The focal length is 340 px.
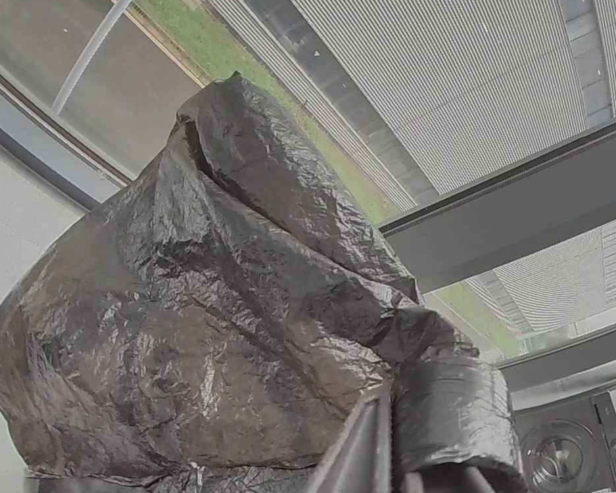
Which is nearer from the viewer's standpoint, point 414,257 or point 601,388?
point 414,257

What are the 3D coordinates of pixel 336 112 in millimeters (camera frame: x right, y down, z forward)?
(44, -236, 575)

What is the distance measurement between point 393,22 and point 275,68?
207 millimetres

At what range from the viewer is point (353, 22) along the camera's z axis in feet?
1.443

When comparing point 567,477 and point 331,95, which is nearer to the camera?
point 331,95

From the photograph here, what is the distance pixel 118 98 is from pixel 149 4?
178 millimetres

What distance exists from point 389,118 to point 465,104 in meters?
0.139

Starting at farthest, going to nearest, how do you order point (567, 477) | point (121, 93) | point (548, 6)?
1. point (567, 477)
2. point (121, 93)
3. point (548, 6)

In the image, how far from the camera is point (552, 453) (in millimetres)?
1356

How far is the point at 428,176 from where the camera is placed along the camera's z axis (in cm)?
64.5

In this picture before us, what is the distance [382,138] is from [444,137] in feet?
0.387

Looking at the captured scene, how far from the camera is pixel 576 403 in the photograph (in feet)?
4.502

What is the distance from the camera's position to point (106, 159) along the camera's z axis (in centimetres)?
67.0

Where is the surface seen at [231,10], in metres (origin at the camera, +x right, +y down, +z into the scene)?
(-0.136, -0.360, 0.465)

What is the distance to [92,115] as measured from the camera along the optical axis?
587 millimetres

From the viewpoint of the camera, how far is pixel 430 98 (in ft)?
1.698

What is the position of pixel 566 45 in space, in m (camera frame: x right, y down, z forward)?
(0.428, -0.347, 0.409)

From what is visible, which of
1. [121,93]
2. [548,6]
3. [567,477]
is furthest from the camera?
[567,477]

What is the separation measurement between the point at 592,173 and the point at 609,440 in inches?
64.26

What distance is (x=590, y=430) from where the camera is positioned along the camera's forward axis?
1.252m

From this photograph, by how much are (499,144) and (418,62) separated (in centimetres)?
24.4

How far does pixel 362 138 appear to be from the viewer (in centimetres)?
60.5

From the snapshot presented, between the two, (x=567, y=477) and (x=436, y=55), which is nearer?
(x=436, y=55)
